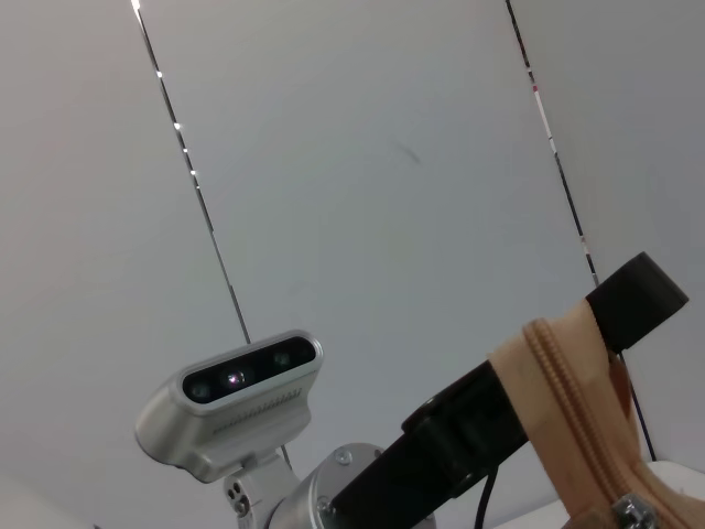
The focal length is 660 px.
(1) Estimate the camera's range to point column 15, row 449. Report lengths in cm.
Solution: 67.4
(2) So how far away from us is point column 13, row 140 in this picture, in cm?
Solution: 68.0
(3) Report the depth value at point column 201, row 325. Report lengths in cm.
Solution: 71.1
(4) How far is point column 675, row 183 from me, looking through this camera, in cm?
Solution: 64.8
(5) What is the true 3D distance from point column 145, row 187 to point column 68, row 109, in cm?
Solution: 10.8
